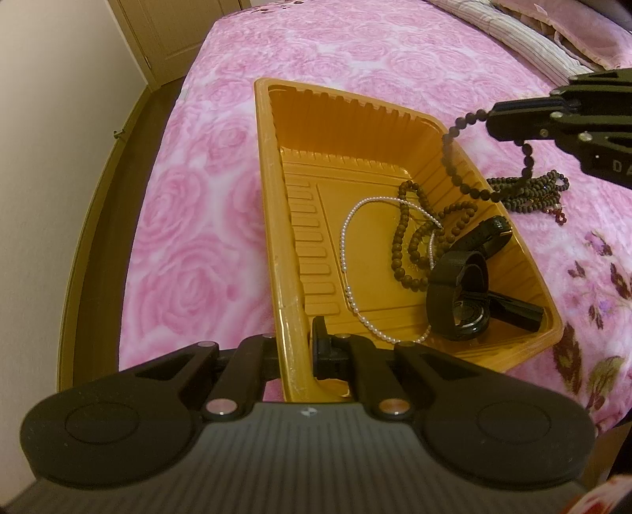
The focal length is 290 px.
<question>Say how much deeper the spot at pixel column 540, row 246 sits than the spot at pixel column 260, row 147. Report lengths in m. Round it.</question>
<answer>0.07 meters</answer>
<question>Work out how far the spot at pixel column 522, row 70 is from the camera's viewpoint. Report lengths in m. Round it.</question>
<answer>0.46 meters</answer>
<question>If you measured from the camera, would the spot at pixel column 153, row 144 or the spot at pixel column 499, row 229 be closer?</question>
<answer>the spot at pixel column 499, row 229</answer>
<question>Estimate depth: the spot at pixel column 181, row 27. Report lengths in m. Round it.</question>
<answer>1.49 meters</answer>
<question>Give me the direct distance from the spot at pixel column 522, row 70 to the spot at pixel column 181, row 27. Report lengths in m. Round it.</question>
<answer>2.09 meters</answer>
